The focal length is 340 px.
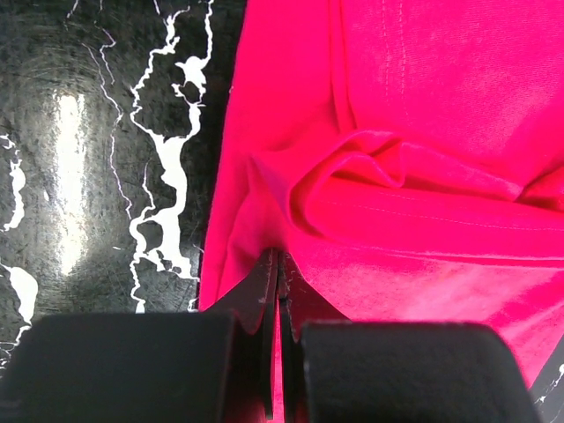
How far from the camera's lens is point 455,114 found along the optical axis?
13.7 cm

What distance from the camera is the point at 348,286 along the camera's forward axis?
6.25 inches

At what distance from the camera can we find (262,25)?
11.3cm

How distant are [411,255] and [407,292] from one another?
0.048 m

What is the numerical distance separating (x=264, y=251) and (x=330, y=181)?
3.8 centimetres

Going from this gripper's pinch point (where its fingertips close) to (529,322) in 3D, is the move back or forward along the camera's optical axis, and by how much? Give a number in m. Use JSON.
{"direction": "forward", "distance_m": 0.052}

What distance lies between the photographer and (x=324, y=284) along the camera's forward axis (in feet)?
0.510

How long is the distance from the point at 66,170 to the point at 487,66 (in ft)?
0.538

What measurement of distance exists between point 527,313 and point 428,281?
0.084 metres

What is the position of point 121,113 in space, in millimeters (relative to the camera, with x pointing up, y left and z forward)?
(35, 56, 118)

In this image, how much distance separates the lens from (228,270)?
0.144m

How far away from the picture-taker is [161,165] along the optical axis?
0.129 m

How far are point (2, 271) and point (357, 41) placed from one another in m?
0.157

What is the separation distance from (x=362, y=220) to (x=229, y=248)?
0.054m

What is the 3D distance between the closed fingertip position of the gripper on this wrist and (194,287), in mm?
41

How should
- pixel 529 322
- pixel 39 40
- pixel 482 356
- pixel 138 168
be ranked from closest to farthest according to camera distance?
1. pixel 482 356
2. pixel 39 40
3. pixel 138 168
4. pixel 529 322

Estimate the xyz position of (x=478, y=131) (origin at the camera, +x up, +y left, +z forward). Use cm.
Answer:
(3.5, -8.1, 14.2)

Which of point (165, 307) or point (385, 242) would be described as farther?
point (165, 307)

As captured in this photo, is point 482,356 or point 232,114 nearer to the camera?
point 482,356

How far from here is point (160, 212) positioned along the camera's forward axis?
13.6 centimetres

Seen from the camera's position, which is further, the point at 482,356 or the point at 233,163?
the point at 233,163

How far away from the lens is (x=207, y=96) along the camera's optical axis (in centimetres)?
12.3

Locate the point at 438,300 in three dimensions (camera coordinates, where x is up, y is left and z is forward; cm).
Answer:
(-4.4, -8.0, 17.7)

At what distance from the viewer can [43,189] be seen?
12.1 cm

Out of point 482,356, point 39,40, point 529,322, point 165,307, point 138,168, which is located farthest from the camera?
point 529,322

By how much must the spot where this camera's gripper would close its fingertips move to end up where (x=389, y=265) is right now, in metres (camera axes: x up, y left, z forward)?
(-0.004, -0.050, 0.006)

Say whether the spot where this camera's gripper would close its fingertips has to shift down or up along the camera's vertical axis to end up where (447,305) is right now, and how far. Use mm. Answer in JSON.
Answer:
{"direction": "down", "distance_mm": 29}
